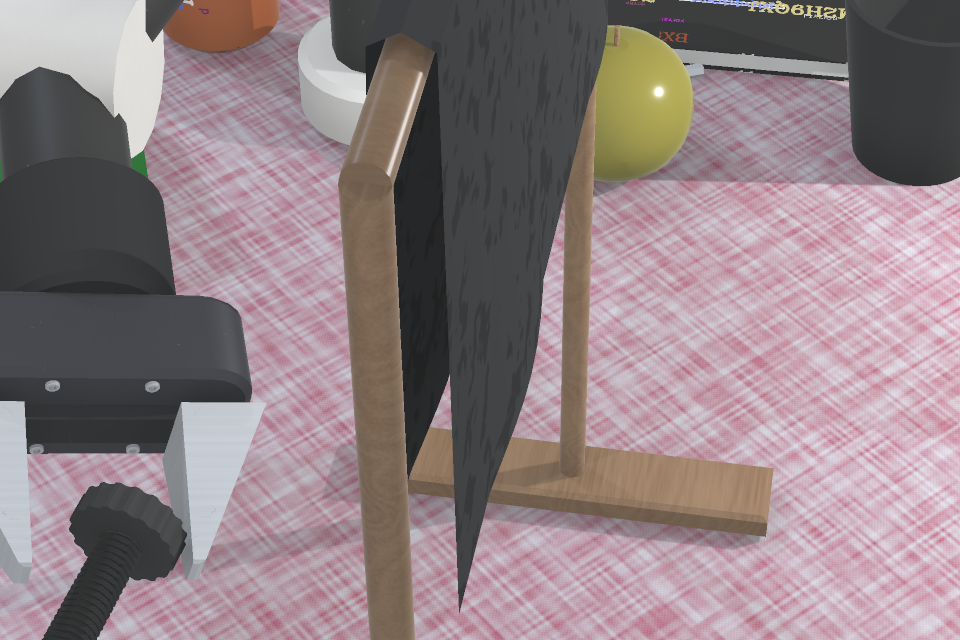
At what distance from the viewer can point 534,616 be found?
0.882m

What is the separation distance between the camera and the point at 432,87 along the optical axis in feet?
1.724

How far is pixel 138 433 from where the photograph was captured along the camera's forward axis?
794 mm

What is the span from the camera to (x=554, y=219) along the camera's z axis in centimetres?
64.8

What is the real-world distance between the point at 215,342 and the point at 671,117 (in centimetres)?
31.3

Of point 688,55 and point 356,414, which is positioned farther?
point 688,55

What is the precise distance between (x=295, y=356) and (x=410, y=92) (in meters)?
0.562

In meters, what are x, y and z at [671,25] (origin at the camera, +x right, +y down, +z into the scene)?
(0.095, -0.147, 1.138)

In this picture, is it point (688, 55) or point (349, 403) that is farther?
point (688, 55)

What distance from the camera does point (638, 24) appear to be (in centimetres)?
113.9

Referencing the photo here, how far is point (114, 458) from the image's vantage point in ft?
3.099

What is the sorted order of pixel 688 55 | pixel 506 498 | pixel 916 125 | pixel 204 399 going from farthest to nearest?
pixel 688 55, pixel 916 125, pixel 506 498, pixel 204 399

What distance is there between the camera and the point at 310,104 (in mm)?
1087

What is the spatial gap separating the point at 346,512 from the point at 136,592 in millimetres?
90

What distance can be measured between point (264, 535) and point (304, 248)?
172 mm

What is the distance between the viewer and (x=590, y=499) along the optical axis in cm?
91.1

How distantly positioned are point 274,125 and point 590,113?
1.118ft

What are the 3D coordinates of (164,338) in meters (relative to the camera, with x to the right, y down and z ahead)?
(-0.109, 0.006, 0.787)

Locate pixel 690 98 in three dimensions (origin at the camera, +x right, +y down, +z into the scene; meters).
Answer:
(0.096, -0.101, 1.044)

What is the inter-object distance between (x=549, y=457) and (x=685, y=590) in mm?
80

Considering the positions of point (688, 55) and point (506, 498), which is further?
point (688, 55)

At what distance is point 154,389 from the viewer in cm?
78.3

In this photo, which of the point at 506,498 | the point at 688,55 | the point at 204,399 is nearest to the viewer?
the point at 204,399
